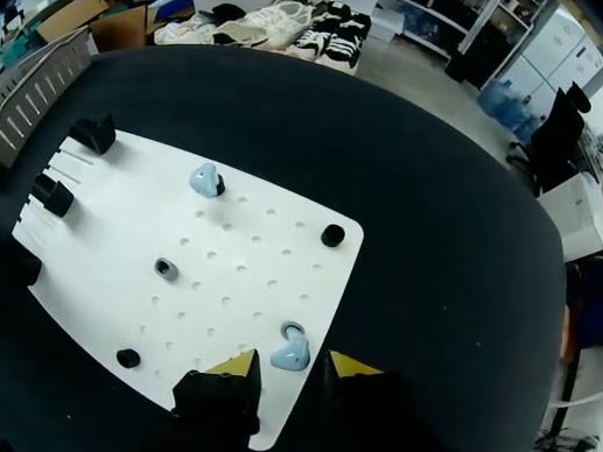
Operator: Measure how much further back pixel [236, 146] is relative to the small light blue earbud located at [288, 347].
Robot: 8.0 cm
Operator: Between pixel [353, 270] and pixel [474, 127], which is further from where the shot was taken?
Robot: pixel [474, 127]
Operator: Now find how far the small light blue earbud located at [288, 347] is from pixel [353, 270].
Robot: 7.4 cm
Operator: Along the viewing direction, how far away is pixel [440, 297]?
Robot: 15.9 cm
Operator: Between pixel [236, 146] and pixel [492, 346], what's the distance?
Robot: 27.7 cm
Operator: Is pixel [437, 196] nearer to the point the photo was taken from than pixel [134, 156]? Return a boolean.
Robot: false
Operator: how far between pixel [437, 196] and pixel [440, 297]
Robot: 8.9 cm
